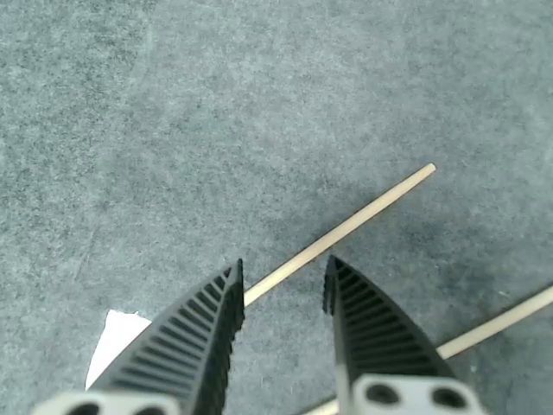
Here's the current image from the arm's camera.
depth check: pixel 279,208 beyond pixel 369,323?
yes

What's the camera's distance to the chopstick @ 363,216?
It's roughly 186 millimetres from the lens.

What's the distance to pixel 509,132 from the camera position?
That's 191 millimetres.

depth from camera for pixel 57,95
Close to 198 millimetres.

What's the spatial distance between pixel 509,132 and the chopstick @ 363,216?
About 83 millimetres apart.

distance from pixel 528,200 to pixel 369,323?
approx 137 millimetres

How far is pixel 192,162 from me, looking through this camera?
Roughly 193 millimetres from the viewpoint.

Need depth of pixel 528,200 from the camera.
Pixel 528,200 sits about 188 millimetres away.

